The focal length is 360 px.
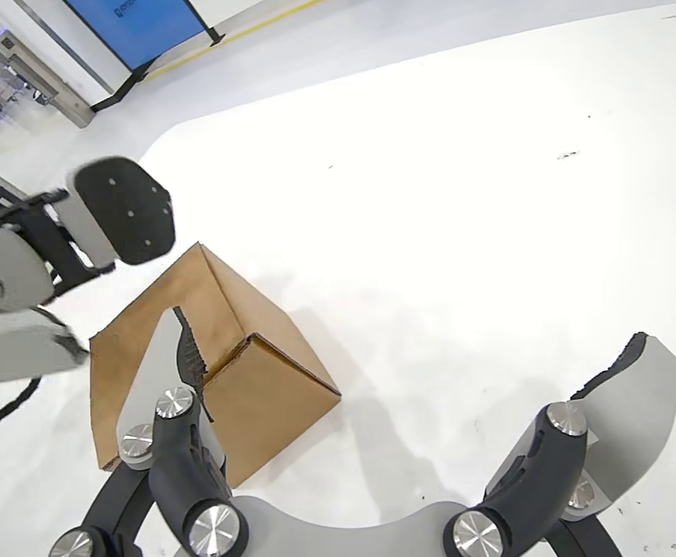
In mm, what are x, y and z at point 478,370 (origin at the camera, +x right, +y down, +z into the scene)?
(64, 46, 169)

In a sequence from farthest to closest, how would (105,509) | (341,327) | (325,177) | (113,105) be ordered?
1. (113,105)
2. (325,177)
3. (341,327)
4. (105,509)

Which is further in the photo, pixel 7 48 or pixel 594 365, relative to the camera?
pixel 7 48

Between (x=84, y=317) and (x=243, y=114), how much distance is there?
296 millimetres

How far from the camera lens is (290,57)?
7.411 ft

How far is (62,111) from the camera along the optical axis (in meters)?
3.502

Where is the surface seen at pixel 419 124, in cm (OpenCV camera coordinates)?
(5.9, -12.0, 29.0)

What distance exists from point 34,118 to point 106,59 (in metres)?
1.006

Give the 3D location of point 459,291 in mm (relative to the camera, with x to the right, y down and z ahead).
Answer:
(62, 10, 196)

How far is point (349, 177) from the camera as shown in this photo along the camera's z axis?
0.296 m

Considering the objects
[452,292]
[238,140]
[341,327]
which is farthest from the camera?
[238,140]

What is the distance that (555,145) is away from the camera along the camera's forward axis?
0.216m

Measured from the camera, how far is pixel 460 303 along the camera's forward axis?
0.192 meters

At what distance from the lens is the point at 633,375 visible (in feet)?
0.226

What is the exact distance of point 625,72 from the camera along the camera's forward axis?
21.9cm

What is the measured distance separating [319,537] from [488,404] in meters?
0.124

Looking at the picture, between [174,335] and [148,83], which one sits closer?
[174,335]

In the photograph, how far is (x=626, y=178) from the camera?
183mm

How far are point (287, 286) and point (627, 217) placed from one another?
210mm

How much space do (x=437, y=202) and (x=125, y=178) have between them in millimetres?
181

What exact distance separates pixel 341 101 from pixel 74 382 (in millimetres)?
368

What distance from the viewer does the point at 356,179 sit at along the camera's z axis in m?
0.291

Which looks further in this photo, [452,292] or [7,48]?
[7,48]
